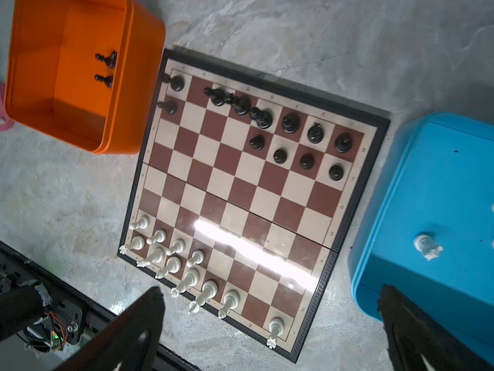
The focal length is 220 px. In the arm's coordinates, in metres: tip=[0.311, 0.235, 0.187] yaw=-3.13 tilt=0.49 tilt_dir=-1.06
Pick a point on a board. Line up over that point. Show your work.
Board: at (265, 214)
Going straight down, the gripper lands at: (303, 214)
Offset right in the picture ≈ -0.046 m
Offset up in the picture ≈ -0.003 m
Picture right, in the arm's axes = (cos(yaw), sin(yaw)) = (cos(-3.13), sin(-3.13)) = (-1.000, -0.012)
Picture up, in the arm's axes = (-sin(yaw), cos(yaw)) = (0.012, -1.000)
Move = offset right × picture right + offset up × picture up = -0.046 × (-1.000, -0.012) + (-0.003) × (0.012, -1.000) = (0.046, 0.004) m
Goal = tip + move = (0.311, 0.235) + (0.046, 0.004) = (0.357, 0.239) m
Distance to move = √(0.046² + 0.004²) = 0.046 m
Lined up already (within 0.02 m)? 0.046 ≥ 0.02, so no
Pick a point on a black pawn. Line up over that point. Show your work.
Black pawn: at (336, 171)
Going straight down, the gripper lands at: (303, 214)
Offset right in the picture ≈ 0.036 m
Offset up in the picture ≈ 0.047 m
Picture right, in the arm's axes = (cos(yaw), sin(yaw)) = (cos(-3.13), sin(-3.13)) = (-1.000, -0.012)
Picture up, in the arm's axes = (-sin(yaw), cos(yaw)) = (0.012, -1.000)
Move = offset right × picture right + offset up × picture up = 0.036 × (-1.000, -0.012) + 0.047 × (0.012, -1.000) = (-0.035, -0.047) m
Goal = tip + move = (0.311, 0.235) + (-0.035, -0.047) = (0.276, 0.188) m
Distance to move = √((-0.035)² + (-0.047)²) = 0.059 m
Lined up already (within 0.02 m)? 0.059 ≥ 0.02, so no
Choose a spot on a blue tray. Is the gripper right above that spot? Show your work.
Blue tray: at (459, 163)
Going straight down, the gripper lands at: (303, 214)
Offset right in the picture ≈ 0.157 m
Offset up in the picture ≈ 0.054 m
Picture right, in the arm's axes = (cos(yaw), sin(yaw)) = (cos(-3.13), sin(-3.13)) = (-1.000, -0.012)
Picture up, in the arm's axes = (-sin(yaw), cos(yaw)) = (0.012, -1.000)
Move = offset right × picture right + offset up × picture up = 0.157 × (-1.000, -0.012) + 0.054 × (0.012, -1.000) = (-0.156, -0.056) m
Goal = tip + move = (0.311, 0.235) + (-0.156, -0.056) = (0.155, 0.179) m
Distance to move = √((-0.156)² + (-0.056)²) = 0.166 m
Lined up (within 0.02 m)? 0.166 ≥ 0.02, so no
